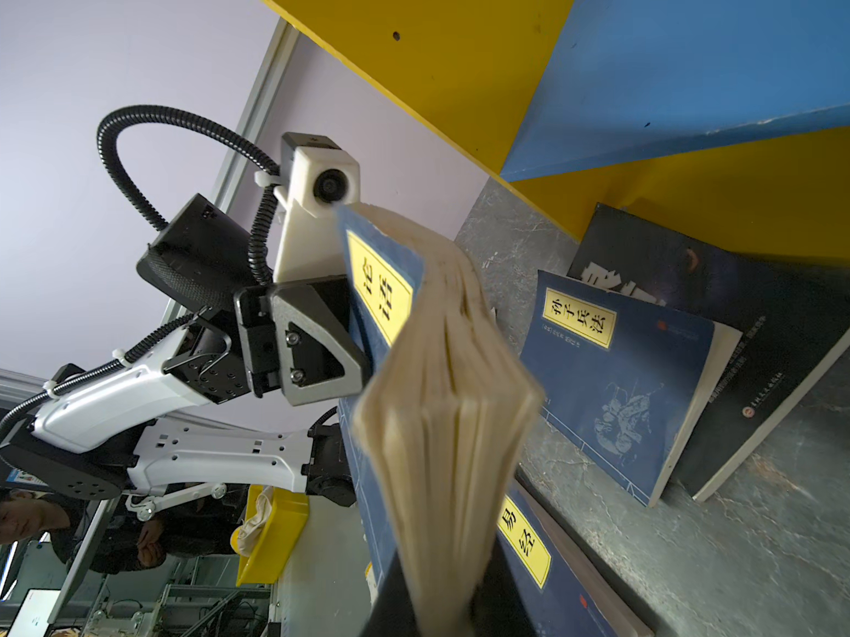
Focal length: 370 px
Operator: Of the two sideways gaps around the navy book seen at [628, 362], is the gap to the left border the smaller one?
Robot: no
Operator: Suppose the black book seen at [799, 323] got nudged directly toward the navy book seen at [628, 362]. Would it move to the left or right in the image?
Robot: left
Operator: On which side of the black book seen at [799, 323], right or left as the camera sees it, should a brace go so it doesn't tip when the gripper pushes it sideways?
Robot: right
